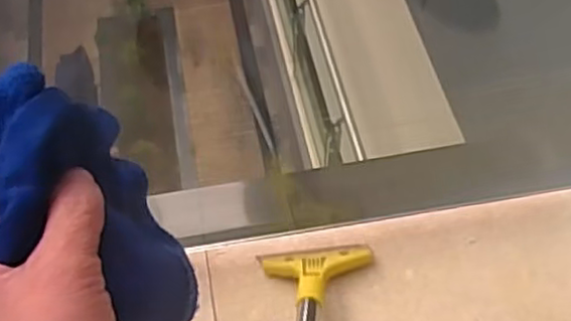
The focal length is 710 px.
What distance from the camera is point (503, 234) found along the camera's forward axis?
2.177 feet

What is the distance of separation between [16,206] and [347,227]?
0.45 meters

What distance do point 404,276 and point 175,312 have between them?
1.092ft

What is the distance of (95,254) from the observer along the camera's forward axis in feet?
0.85

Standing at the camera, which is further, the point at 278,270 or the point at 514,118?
the point at 514,118

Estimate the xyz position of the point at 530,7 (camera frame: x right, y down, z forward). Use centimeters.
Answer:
(31.4, -19.7, 93.6)

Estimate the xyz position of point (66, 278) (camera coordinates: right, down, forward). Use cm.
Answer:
(-7.6, 4.1, 24.3)

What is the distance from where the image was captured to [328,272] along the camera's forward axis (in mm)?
622

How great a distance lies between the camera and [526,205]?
679 mm

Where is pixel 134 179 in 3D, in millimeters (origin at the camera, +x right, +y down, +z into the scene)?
(-75, 10, 349)

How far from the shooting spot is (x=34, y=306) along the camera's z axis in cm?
24.1

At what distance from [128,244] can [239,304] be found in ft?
1.09

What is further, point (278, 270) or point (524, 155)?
point (524, 155)

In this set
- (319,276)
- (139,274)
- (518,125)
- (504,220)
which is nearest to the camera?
(139,274)

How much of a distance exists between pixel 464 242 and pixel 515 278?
0.05m

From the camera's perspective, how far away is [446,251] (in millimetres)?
658

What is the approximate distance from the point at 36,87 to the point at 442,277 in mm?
456

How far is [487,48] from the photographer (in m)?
0.97

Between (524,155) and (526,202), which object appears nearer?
(526,202)

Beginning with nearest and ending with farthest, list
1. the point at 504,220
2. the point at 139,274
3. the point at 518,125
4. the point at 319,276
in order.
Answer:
the point at 139,274 → the point at 319,276 → the point at 504,220 → the point at 518,125

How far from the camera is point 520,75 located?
0.96 metres

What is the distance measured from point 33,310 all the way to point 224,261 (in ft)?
1.36

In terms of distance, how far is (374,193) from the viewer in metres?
0.99
